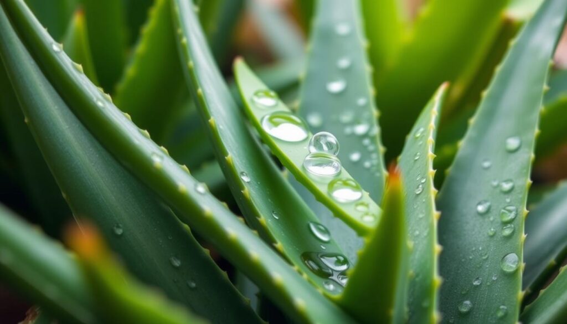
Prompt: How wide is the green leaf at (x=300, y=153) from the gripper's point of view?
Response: roughly 1.1 centimetres

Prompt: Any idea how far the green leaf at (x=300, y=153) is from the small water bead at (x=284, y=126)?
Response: roughly 1.2 centimetres

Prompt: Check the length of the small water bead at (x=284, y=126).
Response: roughly 1.1 centimetres

